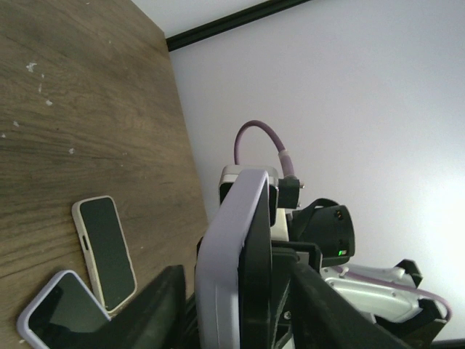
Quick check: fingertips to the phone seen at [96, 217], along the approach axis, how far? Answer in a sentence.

The remaining forward travel before the fingers are even with the phone seen at [96, 217] is 25.4 centimetres.

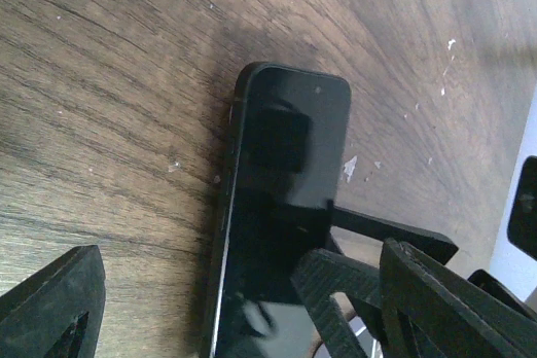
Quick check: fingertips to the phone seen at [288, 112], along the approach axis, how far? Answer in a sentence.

The remaining forward travel before the fingers are even with the phone seen at [288, 112] is 8.5 centimetres.

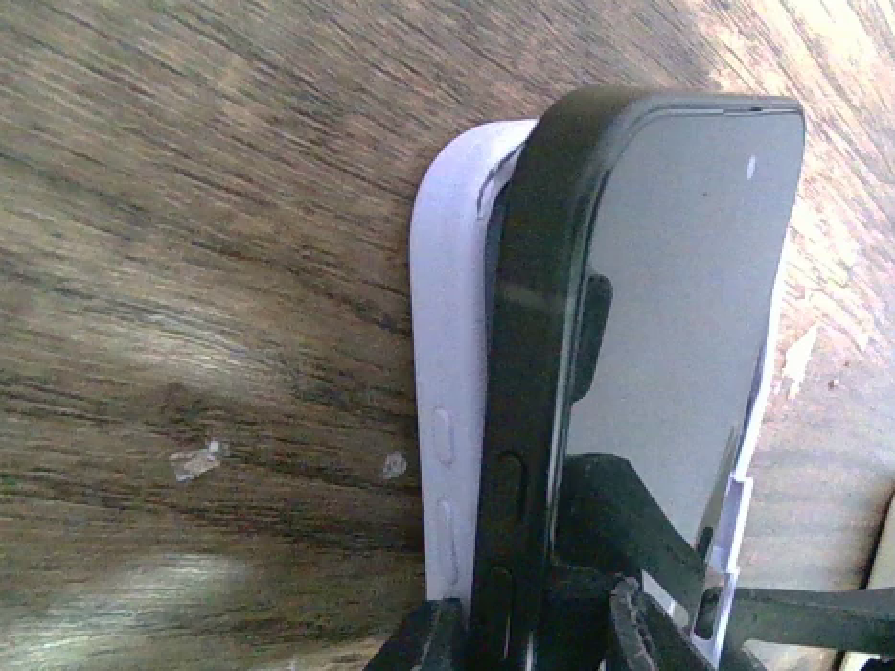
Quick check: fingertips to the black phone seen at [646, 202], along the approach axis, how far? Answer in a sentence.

The remaining forward travel before the fingers are even with the black phone seen at [646, 202] is 1.3 centimetres.

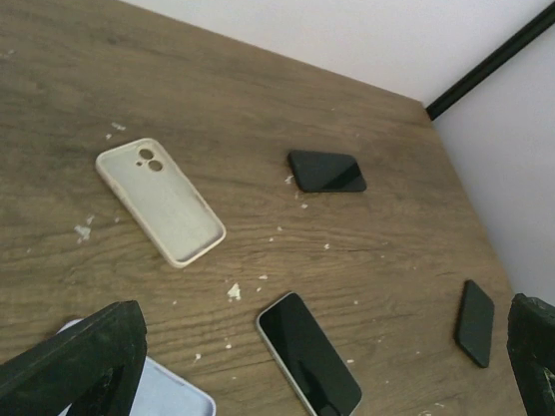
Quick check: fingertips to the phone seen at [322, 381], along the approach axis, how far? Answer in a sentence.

The remaining forward travel before the fingers are even with the phone seen at [322, 381] is 22.7 centimetres.

